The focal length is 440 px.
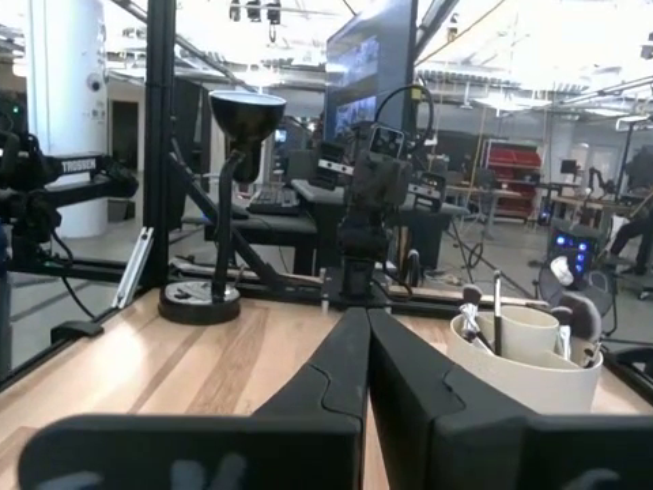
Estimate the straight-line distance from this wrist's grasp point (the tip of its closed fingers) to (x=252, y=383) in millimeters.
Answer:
418

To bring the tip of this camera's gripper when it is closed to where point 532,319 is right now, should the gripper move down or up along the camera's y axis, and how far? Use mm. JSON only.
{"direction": "down", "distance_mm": 60}

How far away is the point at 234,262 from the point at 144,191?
0.689 feet

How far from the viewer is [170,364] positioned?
516 mm

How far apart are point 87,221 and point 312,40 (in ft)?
9.78

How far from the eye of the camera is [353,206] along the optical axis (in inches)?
28.54

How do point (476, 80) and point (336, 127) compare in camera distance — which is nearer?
point (336, 127)

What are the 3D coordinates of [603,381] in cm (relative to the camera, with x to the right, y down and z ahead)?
(36.7, 18.1, 57.8)

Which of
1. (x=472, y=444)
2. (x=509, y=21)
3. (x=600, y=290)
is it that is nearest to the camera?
(x=472, y=444)

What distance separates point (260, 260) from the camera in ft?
2.50

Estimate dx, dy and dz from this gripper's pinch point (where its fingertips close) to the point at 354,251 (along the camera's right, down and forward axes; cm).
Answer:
(3.7, -0.8, 63.8)

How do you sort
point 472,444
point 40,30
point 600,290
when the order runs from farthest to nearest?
point 40,30 → point 600,290 → point 472,444

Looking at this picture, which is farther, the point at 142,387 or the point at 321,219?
the point at 321,219

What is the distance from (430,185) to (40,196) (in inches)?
26.00

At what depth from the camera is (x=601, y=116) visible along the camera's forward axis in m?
4.59

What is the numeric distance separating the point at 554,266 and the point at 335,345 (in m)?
3.65

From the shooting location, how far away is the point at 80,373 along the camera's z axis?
1.550 feet

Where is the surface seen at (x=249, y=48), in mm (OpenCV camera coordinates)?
(-849, -2169, 4821)

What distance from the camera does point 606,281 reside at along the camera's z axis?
3.18 metres

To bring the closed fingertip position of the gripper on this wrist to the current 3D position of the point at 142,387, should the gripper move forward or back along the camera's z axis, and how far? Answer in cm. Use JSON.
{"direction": "forward", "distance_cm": 35.2}

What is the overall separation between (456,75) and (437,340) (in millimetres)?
4604

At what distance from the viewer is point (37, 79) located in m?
3.83

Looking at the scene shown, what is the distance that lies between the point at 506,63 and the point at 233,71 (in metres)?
2.94

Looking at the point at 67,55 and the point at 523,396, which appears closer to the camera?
the point at 523,396

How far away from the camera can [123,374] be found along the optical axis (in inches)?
18.95

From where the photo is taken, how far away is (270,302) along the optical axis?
2.469 feet

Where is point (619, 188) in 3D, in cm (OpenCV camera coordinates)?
(290.1, -55.9, 432.1)
